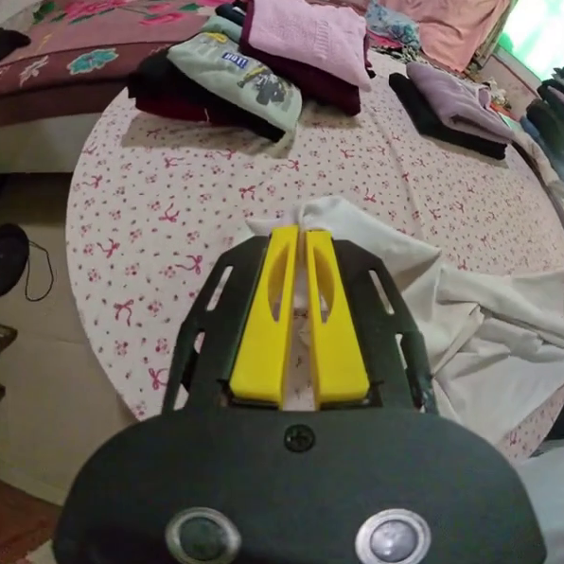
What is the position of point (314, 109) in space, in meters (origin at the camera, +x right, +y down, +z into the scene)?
(0.065, -0.353, 0.467)

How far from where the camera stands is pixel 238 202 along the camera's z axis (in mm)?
355

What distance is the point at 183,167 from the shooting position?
1.177ft

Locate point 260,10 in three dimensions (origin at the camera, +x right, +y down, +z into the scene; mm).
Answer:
(-50, -479, 314)

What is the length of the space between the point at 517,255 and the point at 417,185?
0.281 metres

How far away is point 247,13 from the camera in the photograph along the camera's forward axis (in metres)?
0.314

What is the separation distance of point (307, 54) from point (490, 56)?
1.919 meters

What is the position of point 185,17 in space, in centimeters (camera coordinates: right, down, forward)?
(-45.3, -110.1, 72.7)

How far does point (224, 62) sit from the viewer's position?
0.301 meters

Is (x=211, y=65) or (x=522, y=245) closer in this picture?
(x=211, y=65)

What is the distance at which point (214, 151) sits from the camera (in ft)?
1.248

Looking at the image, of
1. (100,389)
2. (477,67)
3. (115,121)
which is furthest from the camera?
(477,67)

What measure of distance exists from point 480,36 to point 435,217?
183.9cm

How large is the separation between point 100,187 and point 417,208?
51.6cm

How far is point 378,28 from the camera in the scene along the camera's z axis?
103.3 centimetres

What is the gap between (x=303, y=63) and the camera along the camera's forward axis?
361 mm

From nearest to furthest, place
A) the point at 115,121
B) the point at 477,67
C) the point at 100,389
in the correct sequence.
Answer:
the point at 115,121 < the point at 100,389 < the point at 477,67

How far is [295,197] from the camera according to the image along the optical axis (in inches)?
14.81

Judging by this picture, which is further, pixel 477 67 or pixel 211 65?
pixel 477 67

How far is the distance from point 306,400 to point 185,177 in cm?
33.4

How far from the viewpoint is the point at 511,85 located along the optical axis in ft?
3.124

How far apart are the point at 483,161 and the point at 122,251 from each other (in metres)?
0.843
